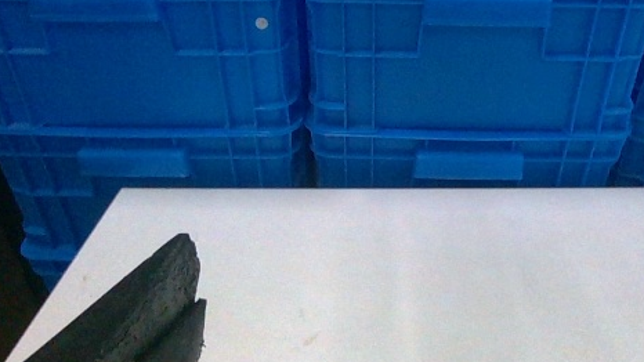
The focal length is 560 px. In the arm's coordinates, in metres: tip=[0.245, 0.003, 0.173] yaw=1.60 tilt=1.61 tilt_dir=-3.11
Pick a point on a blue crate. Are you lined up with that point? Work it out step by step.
Blue crate: pixel (125, 11)
Going straight down, the gripper lands: below the picture
Error right in the picture ≈ -0.214 m
Error up in the picture ≈ 0.364 m
Picture right, in the arm's axes = (cos(yaw), sin(yaw)) = (cos(1.60), sin(1.60)) = (-0.029, 1.000)
Picture up, in the arm's axes = (-sin(yaw), cos(yaw)) = (-1.000, -0.029)
Move = error right × picture right + error up × picture up = -0.214 × (-0.029, 1.000) + 0.364 × (-1.000, -0.029) = (-0.358, -0.225) m
Target = tip + move = (0.245, 0.003) + (-0.358, -0.225) = (-0.113, -0.222) m
Length of the move = √((-0.358)² + (-0.225)²) = 0.423 m
Lined up (within 0.02 m)? 0.423 ≥ 0.02, so no
